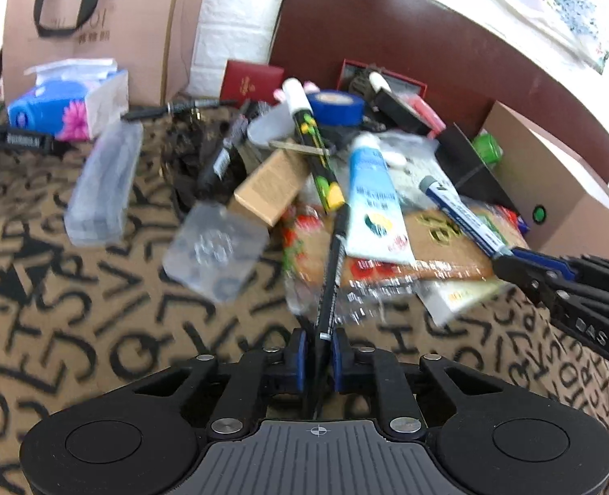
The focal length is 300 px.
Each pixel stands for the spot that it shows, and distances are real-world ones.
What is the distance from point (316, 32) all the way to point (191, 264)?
38.0 cm

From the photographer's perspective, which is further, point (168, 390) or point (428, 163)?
point (428, 163)

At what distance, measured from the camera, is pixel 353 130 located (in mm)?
253

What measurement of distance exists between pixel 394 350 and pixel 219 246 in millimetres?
124

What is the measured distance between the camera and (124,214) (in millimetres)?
184

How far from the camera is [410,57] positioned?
1.247 ft

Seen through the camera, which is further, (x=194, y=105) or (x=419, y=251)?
(x=194, y=105)

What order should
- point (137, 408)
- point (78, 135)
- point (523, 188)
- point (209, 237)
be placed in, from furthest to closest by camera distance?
point (523, 188) > point (78, 135) > point (209, 237) > point (137, 408)

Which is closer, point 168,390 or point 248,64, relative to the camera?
point 168,390

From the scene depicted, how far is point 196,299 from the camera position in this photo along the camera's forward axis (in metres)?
0.168

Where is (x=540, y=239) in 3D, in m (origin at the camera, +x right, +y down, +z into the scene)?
(0.298, -0.015, 0.299)

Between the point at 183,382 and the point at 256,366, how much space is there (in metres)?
0.023

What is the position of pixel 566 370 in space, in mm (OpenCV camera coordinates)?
(239, 109, 183)

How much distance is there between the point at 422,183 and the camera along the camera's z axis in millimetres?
245

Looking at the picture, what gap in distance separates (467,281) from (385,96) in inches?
8.30

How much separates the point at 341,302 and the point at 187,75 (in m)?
0.420

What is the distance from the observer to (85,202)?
0.523ft

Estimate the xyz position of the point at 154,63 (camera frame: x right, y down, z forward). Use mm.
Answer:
(-183, -226, 288)

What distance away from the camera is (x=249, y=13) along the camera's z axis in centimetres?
34.6

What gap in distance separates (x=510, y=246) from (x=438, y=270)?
0.093m

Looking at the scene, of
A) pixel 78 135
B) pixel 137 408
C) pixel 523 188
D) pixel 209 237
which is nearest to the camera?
pixel 137 408

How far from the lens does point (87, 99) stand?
0.720ft

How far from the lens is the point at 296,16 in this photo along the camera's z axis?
344 millimetres
